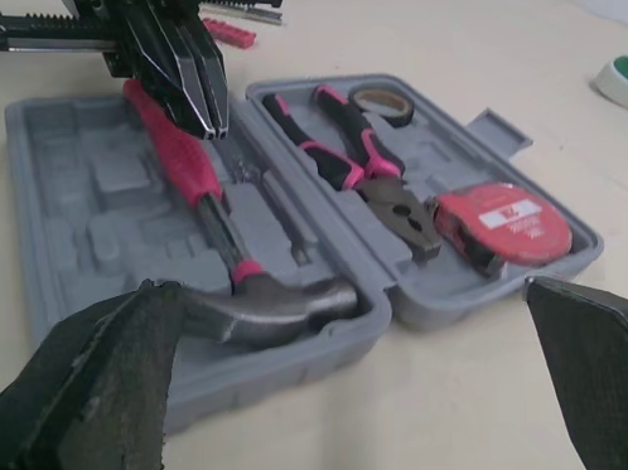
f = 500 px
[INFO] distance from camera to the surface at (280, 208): 9.2 inches
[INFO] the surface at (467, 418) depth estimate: 7.1 inches
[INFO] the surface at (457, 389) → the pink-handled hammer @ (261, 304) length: 3.2 inches
